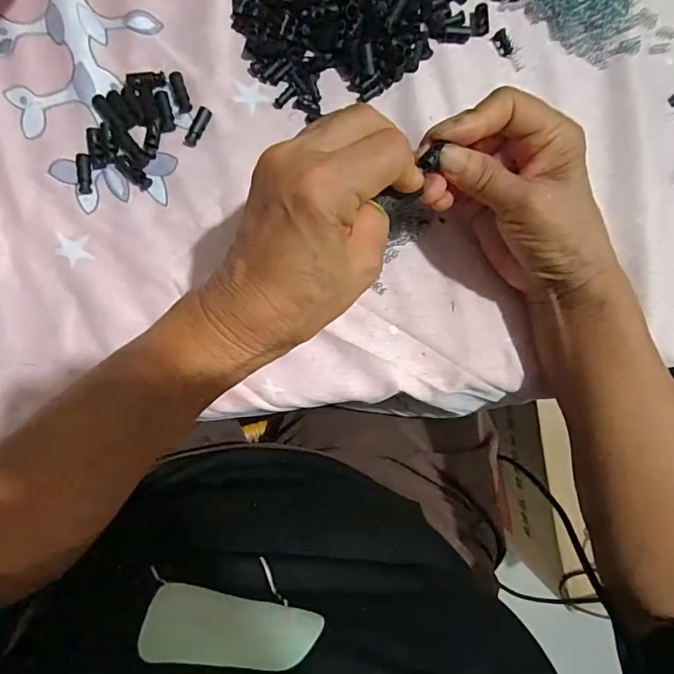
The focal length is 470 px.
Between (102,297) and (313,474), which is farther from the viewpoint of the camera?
(313,474)

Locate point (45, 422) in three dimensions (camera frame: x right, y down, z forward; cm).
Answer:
(-14.0, 4.1, 22.5)

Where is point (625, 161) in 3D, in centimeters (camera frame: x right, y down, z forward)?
(20.2, -12.2, 32.7)

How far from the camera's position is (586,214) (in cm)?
26.0

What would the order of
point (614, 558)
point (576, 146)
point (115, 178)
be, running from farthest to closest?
point (115, 178), point (614, 558), point (576, 146)

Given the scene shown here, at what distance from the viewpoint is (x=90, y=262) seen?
0.31 meters

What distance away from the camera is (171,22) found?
316 mm

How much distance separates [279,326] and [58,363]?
17.9 cm

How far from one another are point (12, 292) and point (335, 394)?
0.721 ft

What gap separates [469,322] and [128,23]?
0.30m

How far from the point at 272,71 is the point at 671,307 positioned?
31.8 centimetres

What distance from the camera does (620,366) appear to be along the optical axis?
0.27m

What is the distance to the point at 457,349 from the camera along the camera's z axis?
12.50 inches

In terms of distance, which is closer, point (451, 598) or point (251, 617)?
point (251, 617)

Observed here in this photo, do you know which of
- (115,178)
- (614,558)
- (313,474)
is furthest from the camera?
(313,474)

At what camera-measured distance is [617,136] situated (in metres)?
0.33

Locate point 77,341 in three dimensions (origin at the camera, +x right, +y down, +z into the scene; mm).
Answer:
(-171, 3, 308)

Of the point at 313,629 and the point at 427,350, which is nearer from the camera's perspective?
the point at 313,629

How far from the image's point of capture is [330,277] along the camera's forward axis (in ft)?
0.69

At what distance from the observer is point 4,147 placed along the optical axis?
30.8 cm

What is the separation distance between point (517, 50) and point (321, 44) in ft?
0.45

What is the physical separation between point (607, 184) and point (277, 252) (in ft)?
0.85

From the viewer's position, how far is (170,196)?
0.31 meters
